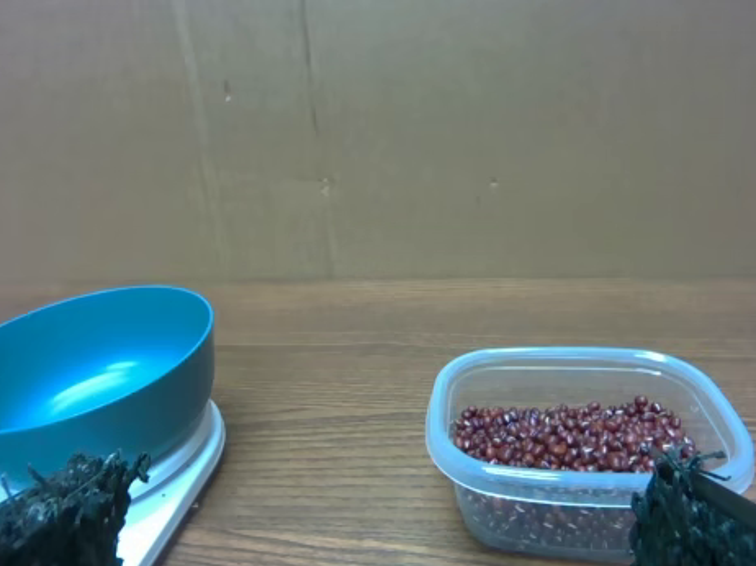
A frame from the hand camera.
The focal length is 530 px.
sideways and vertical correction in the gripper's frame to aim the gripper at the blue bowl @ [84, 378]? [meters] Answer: It's 0.232 meters left and 0.154 meters down.
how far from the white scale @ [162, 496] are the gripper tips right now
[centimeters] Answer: Something like 27.9 centimeters.
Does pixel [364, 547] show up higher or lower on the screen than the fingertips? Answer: In the frame, pixel [364, 547] appears lower than the fingertips.
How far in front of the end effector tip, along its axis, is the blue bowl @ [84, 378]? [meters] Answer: Approximately 0.261 meters.
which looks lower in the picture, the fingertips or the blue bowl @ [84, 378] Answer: In the picture, the fingertips appear lower than the blue bowl @ [84, 378].
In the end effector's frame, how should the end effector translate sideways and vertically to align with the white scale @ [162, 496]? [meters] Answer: Shift 0.139 meters left and 0.175 meters down.
